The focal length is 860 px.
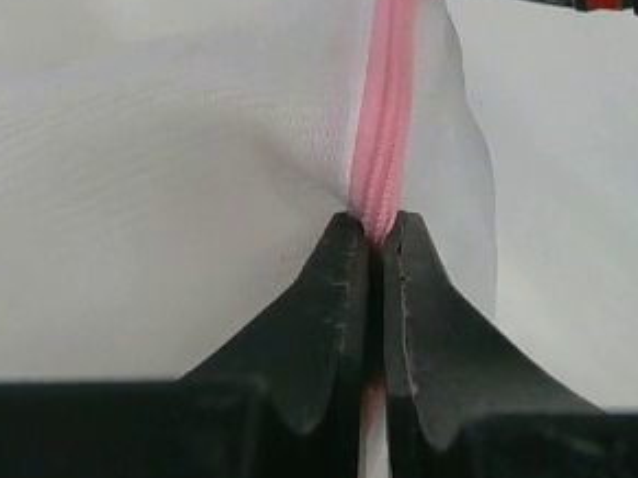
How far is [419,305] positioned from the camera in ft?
0.332

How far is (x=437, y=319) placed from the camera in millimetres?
97

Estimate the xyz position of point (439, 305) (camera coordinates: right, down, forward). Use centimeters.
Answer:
(1.4, 0.8, 10.1)

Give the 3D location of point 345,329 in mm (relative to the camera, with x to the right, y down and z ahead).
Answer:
(3, 10, 94)

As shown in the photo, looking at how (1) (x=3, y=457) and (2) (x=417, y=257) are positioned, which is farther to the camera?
(2) (x=417, y=257)

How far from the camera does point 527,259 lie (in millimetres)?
436

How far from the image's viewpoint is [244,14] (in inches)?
17.30

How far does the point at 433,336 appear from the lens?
92 mm

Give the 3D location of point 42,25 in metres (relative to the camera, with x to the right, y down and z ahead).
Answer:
(-0.129, -0.100, 0.399)

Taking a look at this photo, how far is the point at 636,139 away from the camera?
0.499m

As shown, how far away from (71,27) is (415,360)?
36.0cm

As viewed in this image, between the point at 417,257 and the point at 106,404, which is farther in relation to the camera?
the point at 417,257

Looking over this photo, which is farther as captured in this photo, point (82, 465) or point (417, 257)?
point (417, 257)

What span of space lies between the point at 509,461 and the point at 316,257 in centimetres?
8.8

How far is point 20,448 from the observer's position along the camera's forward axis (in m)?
0.035

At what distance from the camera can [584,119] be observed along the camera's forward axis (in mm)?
490

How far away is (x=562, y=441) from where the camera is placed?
0.034m

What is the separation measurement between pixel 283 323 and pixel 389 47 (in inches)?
2.82

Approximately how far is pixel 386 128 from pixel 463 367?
6.7 centimetres

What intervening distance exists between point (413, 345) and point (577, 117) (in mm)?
433
